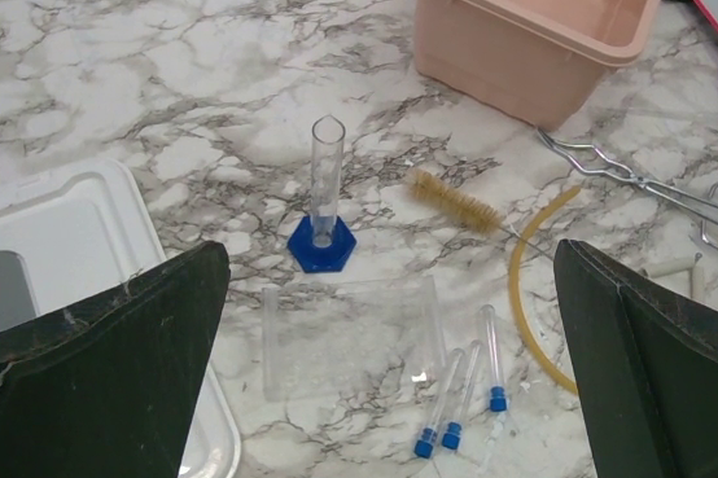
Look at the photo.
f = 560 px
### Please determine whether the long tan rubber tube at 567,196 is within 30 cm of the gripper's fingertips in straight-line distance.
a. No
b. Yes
a.

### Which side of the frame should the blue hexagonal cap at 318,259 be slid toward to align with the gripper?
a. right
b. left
a.

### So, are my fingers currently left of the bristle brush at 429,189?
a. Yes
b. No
a.

